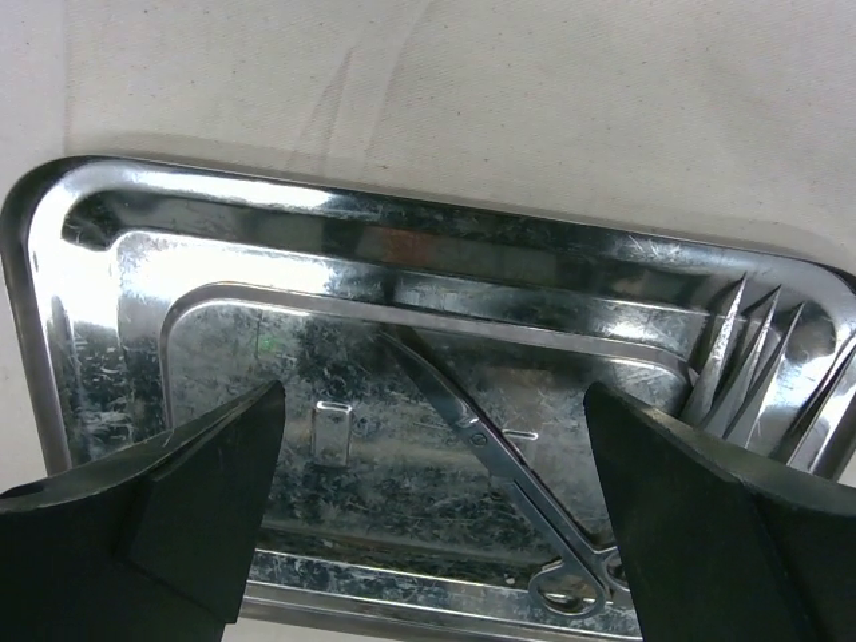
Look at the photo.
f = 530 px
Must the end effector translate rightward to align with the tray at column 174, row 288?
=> no
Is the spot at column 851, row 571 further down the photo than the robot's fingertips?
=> yes
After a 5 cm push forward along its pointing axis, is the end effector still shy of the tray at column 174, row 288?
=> no
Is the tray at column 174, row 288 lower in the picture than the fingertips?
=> no
